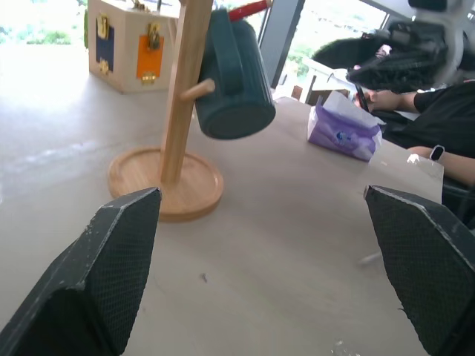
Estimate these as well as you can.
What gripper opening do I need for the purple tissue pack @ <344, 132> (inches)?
3.4 inches
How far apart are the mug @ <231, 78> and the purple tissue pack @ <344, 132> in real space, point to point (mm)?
333 millimeters
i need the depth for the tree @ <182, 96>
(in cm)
25.1 centimeters
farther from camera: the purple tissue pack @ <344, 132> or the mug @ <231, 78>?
the purple tissue pack
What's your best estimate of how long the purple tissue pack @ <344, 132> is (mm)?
133 millimeters
